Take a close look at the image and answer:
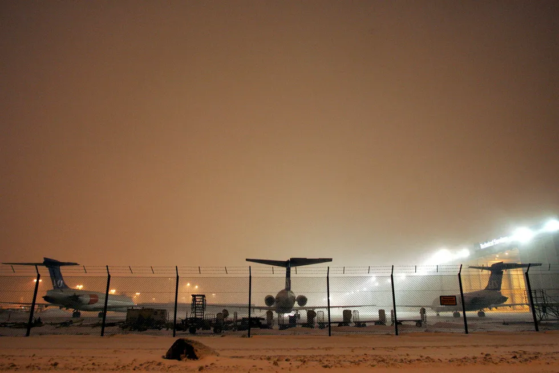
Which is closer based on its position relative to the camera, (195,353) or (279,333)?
(195,353)

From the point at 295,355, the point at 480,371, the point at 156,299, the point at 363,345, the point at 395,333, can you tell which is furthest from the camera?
the point at 156,299

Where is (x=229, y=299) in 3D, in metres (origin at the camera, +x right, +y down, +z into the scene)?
(-2.78, 6.28, 19.56)

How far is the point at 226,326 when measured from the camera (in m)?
19.4

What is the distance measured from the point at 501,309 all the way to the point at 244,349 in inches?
2156

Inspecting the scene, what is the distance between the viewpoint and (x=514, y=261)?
5588cm

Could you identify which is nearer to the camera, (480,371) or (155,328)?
(480,371)

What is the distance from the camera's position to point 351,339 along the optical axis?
44.5ft

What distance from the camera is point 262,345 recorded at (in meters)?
12.0

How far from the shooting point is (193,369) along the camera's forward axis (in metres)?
7.93

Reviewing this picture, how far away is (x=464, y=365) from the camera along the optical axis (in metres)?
8.32

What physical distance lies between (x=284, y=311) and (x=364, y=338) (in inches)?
474

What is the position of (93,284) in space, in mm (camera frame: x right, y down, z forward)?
(-9282, 4919, 17547)

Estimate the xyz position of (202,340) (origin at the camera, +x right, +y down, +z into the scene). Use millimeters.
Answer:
(-2966, 5921, 13469)

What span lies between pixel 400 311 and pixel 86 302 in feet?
126

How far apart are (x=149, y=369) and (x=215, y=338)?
6555 mm

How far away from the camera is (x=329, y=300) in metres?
15.2

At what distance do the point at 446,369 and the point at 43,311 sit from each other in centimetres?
5176

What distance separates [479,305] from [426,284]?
35.3m

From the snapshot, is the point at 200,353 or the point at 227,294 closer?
the point at 200,353

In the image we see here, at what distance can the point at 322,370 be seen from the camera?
7895 millimetres

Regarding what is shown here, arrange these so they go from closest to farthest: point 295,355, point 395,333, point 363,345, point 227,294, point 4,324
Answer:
point 295,355 < point 363,345 < point 395,333 < point 227,294 < point 4,324

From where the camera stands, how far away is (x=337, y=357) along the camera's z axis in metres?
9.43
